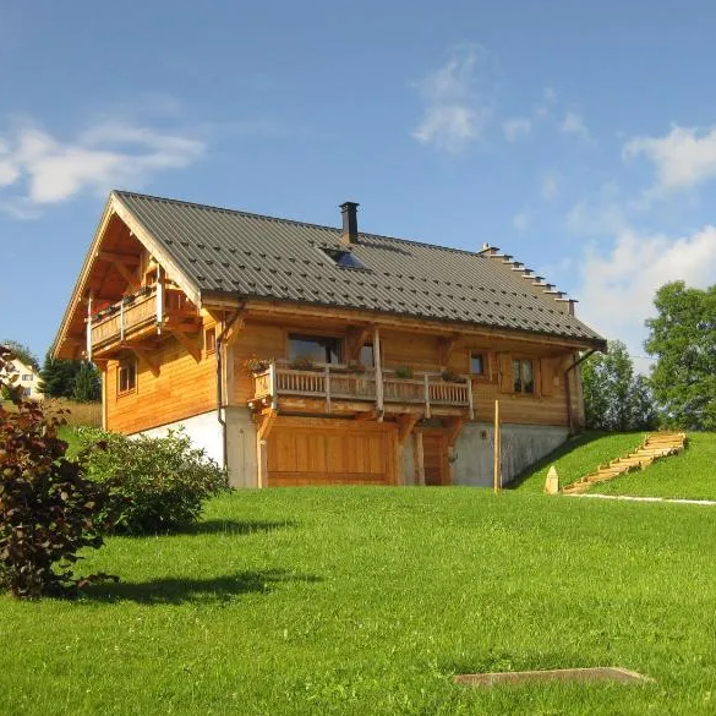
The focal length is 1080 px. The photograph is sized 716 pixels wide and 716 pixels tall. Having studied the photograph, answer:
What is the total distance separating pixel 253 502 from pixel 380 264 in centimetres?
1635

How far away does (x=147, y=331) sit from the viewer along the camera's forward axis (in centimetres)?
3110

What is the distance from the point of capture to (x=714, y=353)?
6240cm

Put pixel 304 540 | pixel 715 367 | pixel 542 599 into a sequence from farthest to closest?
pixel 715 367, pixel 304 540, pixel 542 599

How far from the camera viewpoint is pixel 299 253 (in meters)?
33.1

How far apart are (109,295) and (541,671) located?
100ft

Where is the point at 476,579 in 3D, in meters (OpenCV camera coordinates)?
(1.36, 2.54, 12.43)

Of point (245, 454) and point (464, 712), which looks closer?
point (464, 712)

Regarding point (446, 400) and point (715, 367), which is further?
point (715, 367)

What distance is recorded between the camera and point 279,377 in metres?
28.2

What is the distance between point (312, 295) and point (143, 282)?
6815 mm

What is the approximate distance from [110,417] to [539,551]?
24.7 metres

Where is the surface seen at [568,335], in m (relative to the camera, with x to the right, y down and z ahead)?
(6.96, -0.73, 35.83)

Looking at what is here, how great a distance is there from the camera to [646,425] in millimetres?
54204

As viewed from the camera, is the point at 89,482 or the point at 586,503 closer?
the point at 89,482

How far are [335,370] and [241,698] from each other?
22234 mm

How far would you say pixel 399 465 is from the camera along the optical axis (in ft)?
103

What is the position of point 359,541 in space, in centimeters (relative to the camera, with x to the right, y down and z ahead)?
(2, 255, 1509)

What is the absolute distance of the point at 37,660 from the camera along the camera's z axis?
8.56m

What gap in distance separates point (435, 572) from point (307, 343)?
1849cm

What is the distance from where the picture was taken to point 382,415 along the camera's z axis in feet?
98.1

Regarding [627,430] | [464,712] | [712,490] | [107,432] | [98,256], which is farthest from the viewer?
[627,430]

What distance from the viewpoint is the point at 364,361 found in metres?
31.8
